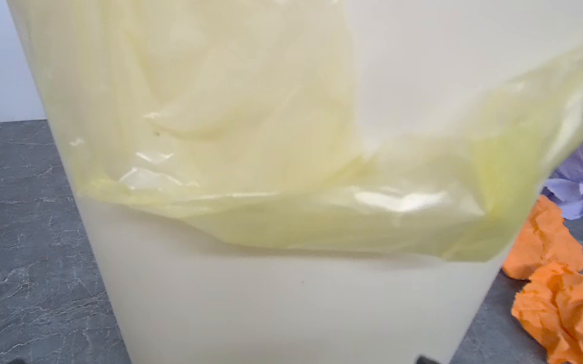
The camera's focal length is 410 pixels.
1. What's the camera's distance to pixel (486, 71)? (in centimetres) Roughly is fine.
10 cm
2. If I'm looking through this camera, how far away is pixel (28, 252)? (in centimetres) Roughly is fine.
29 cm
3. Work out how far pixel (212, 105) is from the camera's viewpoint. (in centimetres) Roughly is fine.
10 cm
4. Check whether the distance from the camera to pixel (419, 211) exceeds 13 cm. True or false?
false
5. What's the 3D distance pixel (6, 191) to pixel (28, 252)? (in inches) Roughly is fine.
4 in
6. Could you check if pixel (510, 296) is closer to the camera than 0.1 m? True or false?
false
